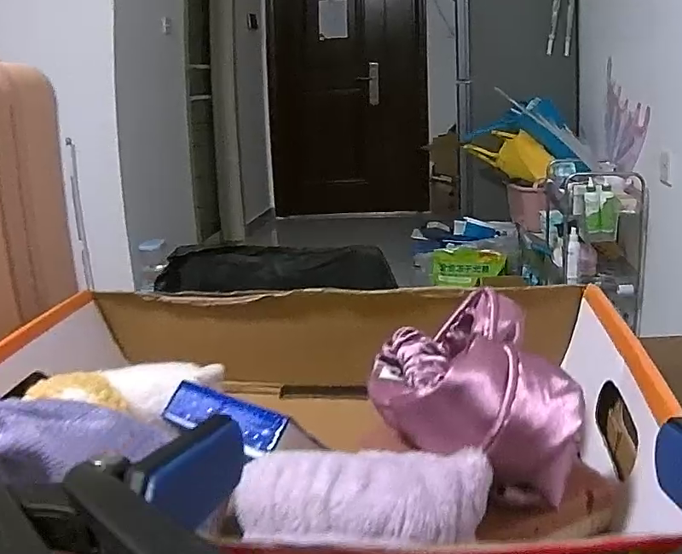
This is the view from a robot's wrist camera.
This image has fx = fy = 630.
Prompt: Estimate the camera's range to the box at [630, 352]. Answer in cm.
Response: That's 26.6 cm.

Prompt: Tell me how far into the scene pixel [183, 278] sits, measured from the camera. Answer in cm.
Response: Looks like 128.3 cm.

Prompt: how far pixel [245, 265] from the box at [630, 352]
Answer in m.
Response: Close to 1.039 m.

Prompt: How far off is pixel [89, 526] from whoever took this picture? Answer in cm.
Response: 7.9 cm from the camera.

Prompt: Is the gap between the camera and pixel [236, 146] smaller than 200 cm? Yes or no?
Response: No.

